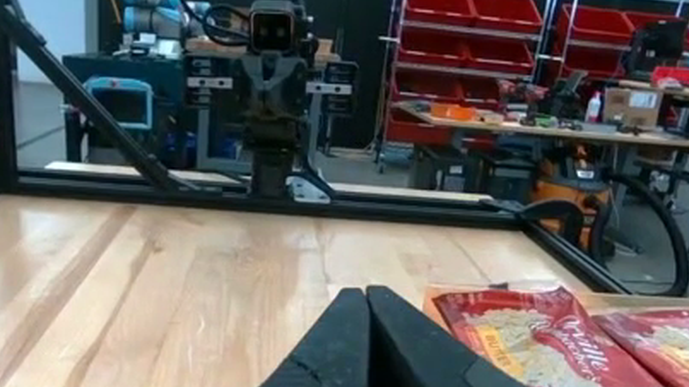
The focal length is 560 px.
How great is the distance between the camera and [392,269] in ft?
2.014

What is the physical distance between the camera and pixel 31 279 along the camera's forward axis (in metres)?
0.487

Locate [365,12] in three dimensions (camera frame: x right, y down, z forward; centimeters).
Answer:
(16.1, -150.3, 468.5)

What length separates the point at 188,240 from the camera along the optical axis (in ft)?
2.043

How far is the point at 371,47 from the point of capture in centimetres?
473.6

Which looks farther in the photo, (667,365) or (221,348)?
(221,348)

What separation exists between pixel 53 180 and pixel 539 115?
10.357 ft

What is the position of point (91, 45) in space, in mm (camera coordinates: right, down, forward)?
(-2152, -1255, 4575)

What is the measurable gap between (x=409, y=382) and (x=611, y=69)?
16.113ft

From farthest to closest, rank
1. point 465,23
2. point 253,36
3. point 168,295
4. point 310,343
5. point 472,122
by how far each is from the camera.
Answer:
1. point 465,23
2. point 472,122
3. point 253,36
4. point 168,295
5. point 310,343

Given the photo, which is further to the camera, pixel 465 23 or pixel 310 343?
pixel 465 23

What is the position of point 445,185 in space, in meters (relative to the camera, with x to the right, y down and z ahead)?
(0.543, -0.039, 3.058)

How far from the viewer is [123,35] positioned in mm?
2749

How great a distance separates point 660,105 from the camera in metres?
3.634

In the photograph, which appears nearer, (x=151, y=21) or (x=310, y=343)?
(x=310, y=343)

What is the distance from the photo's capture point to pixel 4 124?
2.196 ft

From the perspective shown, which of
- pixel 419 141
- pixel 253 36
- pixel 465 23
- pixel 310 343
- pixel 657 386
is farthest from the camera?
pixel 465 23

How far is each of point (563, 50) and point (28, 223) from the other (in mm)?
4412

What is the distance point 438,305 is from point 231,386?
0.524 ft

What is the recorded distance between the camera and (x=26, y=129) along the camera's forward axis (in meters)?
3.719

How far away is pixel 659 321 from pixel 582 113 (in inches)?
135.98

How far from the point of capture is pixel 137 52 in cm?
269.9

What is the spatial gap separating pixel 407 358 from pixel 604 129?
3.656m
